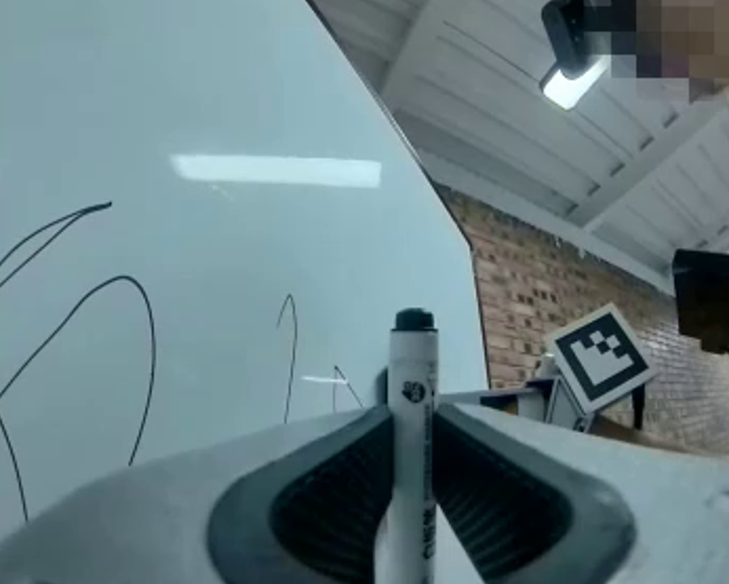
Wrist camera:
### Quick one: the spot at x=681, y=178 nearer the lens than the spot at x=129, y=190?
No

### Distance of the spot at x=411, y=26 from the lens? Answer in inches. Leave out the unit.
47.6

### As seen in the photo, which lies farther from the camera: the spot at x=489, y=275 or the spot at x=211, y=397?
spot at x=489, y=275

